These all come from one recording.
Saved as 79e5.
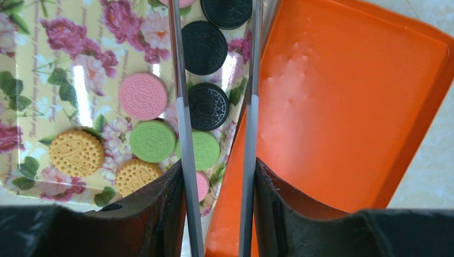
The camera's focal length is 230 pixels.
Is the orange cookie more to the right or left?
Left
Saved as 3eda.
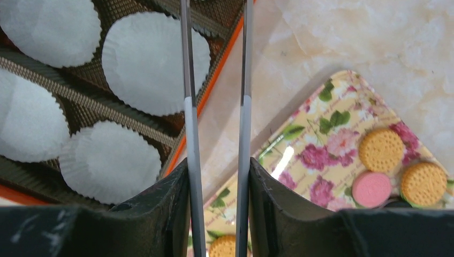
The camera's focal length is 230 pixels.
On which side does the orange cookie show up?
Right
